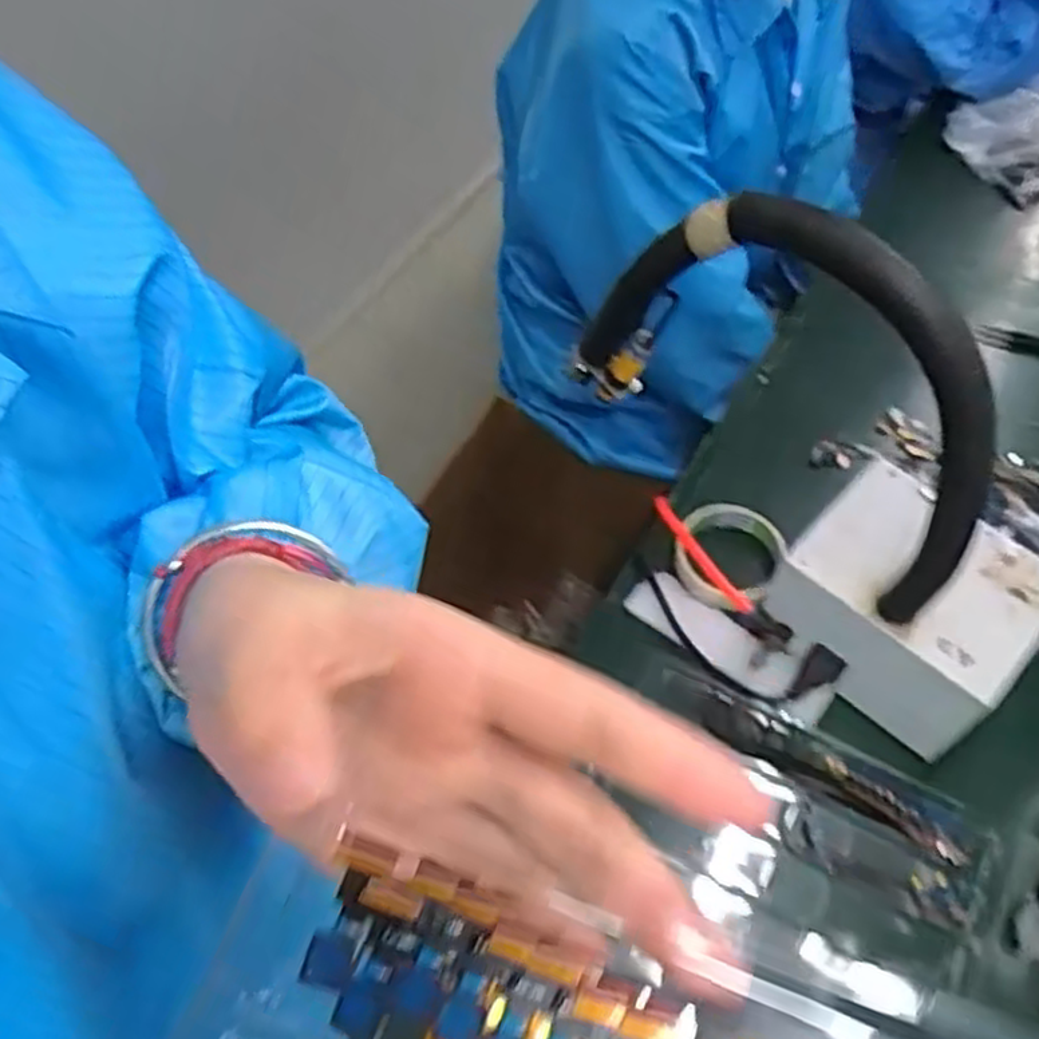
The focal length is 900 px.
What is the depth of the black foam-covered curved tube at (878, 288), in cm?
55.7
